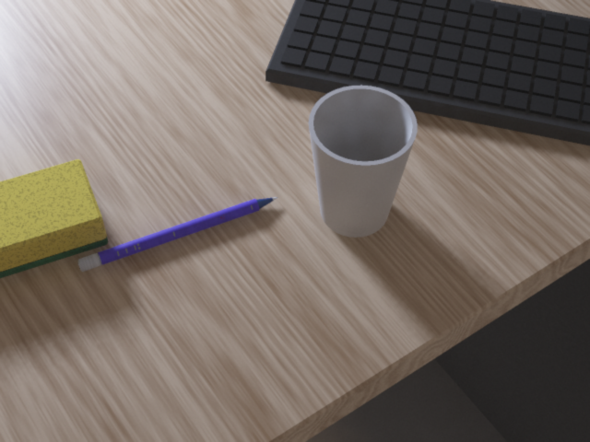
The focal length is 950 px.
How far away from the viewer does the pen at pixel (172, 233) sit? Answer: 64 centimetres
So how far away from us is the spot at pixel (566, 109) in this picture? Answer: 70 centimetres
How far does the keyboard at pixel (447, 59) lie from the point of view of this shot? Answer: 73 centimetres
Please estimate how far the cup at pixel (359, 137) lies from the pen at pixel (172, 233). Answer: 14 centimetres
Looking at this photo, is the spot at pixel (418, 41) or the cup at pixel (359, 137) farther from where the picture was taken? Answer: the spot at pixel (418, 41)
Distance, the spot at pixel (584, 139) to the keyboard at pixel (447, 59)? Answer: 12 centimetres
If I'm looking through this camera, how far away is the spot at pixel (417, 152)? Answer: 69 centimetres
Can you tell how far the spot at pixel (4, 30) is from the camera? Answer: 77 centimetres
